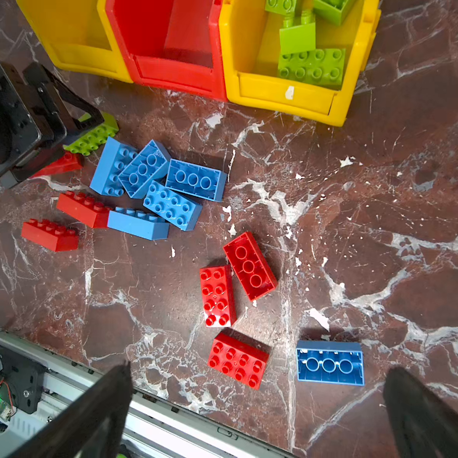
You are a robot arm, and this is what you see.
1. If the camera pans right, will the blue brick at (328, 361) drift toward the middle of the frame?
yes
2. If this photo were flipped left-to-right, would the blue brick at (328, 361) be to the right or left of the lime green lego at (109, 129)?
left
